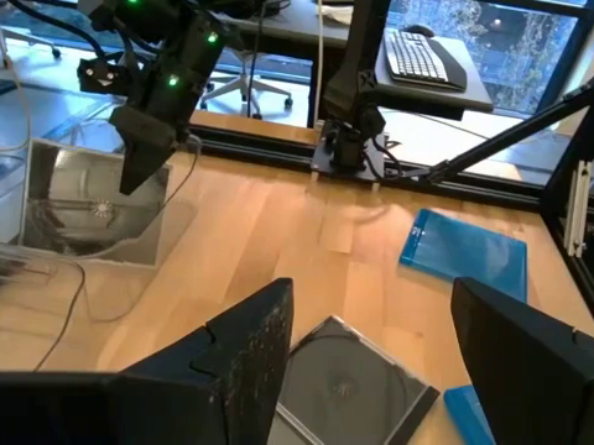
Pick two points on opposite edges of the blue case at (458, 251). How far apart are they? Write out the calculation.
Actual span: about 17.3 cm
Edge pixels: (409, 235), (526, 274)
Span in the image = sqrt((526 - 409)^2 + (274 - 235)^2) = 123 px
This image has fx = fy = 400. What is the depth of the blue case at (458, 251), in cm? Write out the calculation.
Depth = focal length * actual span / span in the image = 400 * 17.3 / 123 = 56.3 cm
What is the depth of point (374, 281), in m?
0.526
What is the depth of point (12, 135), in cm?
242.2
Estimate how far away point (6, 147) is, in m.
2.309
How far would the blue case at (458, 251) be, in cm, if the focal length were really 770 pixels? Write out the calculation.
Depth = focal length * actual span / span in the image = 770 * 17.3 / 123 = 108.3 cm
